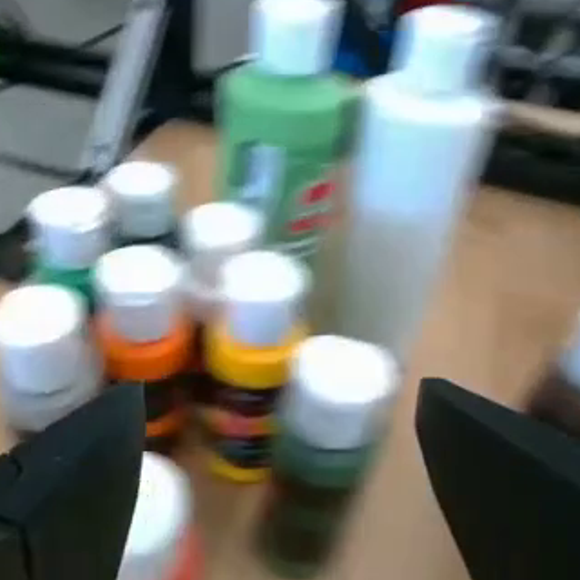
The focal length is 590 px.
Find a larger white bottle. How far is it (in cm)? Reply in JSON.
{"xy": [430, 109], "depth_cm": 21.1}
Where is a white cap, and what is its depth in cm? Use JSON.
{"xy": [298, 17], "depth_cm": 20.7}
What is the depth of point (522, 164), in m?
0.436
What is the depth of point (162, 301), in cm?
19.2
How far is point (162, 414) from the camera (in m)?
0.220
